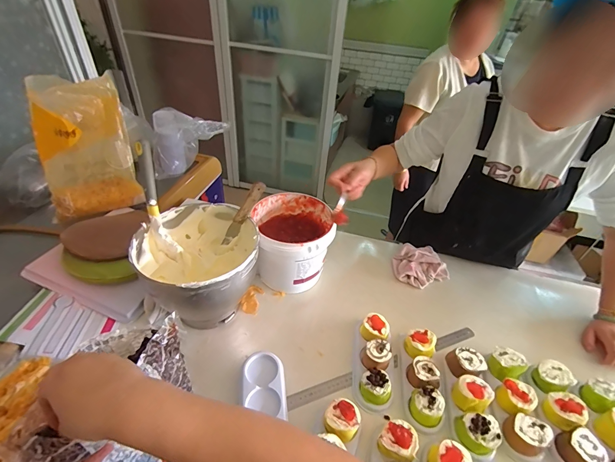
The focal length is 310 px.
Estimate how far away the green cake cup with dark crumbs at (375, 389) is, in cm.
61.7
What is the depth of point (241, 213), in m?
0.68
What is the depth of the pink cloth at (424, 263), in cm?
89.4
